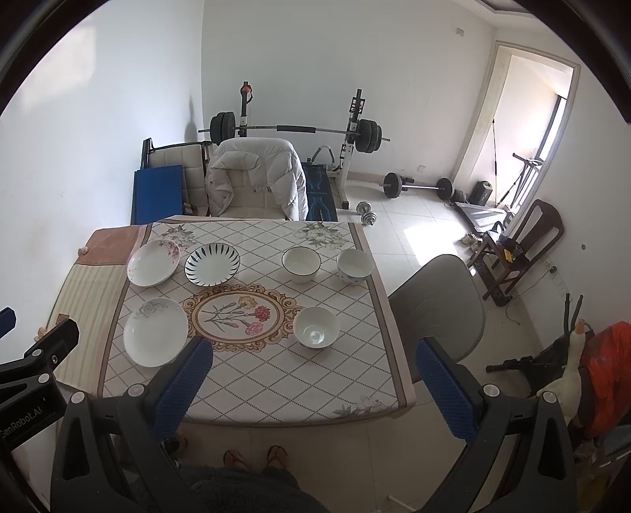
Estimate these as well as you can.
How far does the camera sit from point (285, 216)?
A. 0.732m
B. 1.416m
B. 1.416m
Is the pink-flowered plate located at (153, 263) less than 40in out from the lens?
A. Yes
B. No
A. Yes
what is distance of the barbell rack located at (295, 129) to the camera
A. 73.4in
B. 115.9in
A. 73.4in
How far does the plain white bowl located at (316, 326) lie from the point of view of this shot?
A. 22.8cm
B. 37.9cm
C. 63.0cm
C. 63.0cm
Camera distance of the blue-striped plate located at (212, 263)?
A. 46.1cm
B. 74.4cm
B. 74.4cm
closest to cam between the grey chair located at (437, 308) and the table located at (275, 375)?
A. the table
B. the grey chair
A. the table
